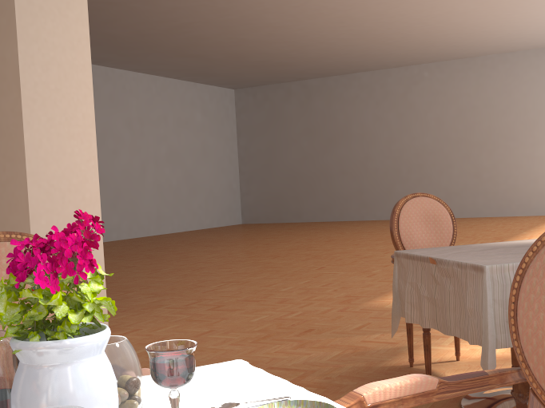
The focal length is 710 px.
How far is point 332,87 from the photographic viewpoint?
19.5 m

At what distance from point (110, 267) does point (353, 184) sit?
1027cm

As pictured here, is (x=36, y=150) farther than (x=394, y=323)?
Yes

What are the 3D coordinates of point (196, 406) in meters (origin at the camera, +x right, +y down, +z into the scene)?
(-0.11, 0.30, 1.06)

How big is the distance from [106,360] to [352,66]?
58.6ft

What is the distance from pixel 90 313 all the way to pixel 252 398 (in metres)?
0.41

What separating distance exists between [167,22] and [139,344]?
882 centimetres

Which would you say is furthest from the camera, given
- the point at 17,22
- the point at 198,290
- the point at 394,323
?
the point at 198,290

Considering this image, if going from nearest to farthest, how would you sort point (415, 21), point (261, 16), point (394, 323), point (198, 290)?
1. point (394, 323)
2. point (198, 290)
3. point (261, 16)
4. point (415, 21)

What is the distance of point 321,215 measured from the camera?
19855 mm

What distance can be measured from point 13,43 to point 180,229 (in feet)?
46.1

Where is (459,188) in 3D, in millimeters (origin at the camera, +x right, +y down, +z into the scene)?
(4745, -406, 17909)

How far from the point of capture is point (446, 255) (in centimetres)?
296

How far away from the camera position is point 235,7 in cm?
1170

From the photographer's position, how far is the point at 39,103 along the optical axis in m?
4.77

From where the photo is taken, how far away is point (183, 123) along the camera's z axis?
18875 millimetres

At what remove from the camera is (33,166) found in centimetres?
471

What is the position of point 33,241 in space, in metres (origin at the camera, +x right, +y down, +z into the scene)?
(-0.25, 0.04, 0.75)

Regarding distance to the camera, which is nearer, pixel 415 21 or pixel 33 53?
pixel 33 53

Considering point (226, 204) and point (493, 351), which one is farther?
point (226, 204)

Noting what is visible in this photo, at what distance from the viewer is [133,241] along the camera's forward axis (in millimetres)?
15773

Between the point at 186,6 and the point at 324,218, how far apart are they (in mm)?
9487

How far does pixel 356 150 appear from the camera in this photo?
1926cm
